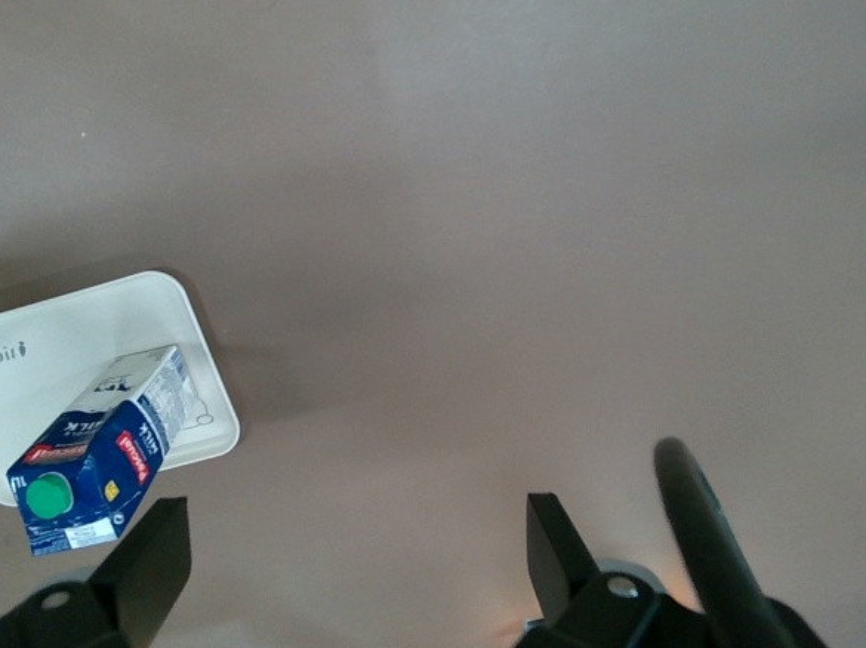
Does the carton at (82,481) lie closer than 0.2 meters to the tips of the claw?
No
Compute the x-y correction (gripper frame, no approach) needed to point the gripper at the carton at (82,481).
0.218 meters left, 0.106 meters down
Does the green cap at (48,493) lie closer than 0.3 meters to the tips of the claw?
No
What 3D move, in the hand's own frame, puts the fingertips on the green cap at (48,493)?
0.242 meters left, 0.114 meters down, 0.243 meters forward
